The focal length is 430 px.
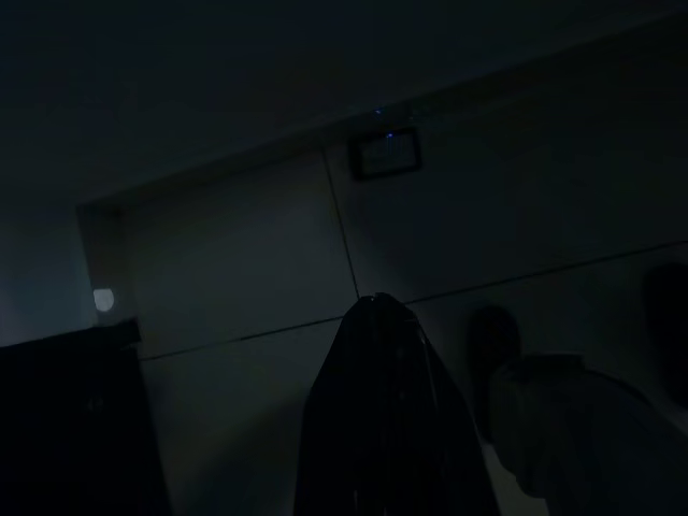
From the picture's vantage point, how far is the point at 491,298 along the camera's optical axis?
0.64 meters

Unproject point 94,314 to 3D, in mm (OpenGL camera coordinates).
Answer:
(-401, -91, -687)

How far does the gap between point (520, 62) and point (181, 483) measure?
85.8 centimetres

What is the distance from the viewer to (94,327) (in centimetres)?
67.9

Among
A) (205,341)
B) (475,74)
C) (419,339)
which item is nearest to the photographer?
(419,339)

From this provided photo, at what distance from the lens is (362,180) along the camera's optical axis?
26.46 inches

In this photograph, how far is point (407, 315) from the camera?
96 millimetres

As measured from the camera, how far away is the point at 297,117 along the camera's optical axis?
56.3cm

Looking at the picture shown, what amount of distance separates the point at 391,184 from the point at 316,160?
4.99 inches

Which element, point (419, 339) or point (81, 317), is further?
point (81, 317)

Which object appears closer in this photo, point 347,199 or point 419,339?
point 419,339

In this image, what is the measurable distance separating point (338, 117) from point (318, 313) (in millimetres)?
302

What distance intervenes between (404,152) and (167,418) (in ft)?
2.02

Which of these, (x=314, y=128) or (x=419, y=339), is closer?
(x=419, y=339)

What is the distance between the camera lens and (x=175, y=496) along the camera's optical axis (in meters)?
0.77

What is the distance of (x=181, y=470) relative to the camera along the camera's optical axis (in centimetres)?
76.4

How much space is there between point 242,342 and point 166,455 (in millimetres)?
259

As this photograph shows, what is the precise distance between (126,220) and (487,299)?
64.0cm

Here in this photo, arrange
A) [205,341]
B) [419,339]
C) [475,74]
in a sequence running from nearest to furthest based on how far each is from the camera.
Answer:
[419,339], [475,74], [205,341]

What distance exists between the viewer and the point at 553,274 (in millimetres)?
618

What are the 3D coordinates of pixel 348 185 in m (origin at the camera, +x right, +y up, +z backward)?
(0.008, 0.114, -0.678)

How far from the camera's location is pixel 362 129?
64.8cm

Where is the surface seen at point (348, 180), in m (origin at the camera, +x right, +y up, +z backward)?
(0.008, 0.122, -0.677)
